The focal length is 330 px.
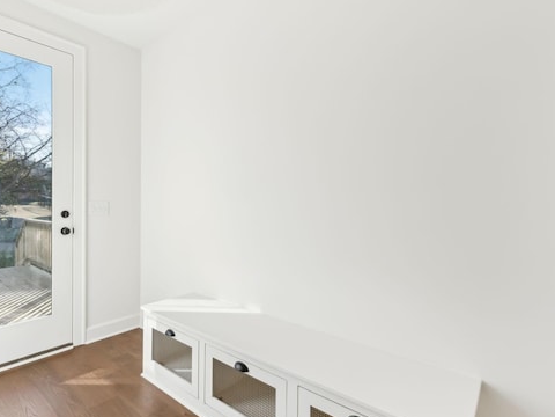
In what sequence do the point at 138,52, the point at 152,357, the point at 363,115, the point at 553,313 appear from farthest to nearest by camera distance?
1. the point at 138,52
2. the point at 152,357
3. the point at 363,115
4. the point at 553,313

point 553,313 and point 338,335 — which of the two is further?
point 338,335

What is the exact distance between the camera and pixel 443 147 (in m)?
1.51

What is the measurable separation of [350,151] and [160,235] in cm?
181

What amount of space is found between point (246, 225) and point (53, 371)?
66.1 inches

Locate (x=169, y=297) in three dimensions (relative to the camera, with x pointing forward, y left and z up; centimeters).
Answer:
(271, 93, -76)

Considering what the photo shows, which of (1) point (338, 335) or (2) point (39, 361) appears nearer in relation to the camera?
(1) point (338, 335)

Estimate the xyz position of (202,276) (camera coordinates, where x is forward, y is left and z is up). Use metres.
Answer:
(2.45, 0.58, -0.52)

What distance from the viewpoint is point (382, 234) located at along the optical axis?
5.50ft

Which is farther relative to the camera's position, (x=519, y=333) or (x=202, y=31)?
(x=202, y=31)

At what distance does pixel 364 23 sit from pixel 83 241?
2.49 metres

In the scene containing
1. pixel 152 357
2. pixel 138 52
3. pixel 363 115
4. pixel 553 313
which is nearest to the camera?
pixel 553 313

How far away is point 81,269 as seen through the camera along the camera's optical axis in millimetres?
2515

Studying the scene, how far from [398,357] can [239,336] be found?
0.78 meters

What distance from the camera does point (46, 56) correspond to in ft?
7.41

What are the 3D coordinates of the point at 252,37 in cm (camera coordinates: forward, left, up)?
(210, 17, 110)

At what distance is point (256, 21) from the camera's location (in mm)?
2085

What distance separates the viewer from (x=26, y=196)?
2181mm

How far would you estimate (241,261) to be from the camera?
2218 mm

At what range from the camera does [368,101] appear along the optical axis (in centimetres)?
170

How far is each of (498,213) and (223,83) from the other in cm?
176

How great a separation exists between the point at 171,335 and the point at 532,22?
88.4 inches

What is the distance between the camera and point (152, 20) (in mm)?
2426
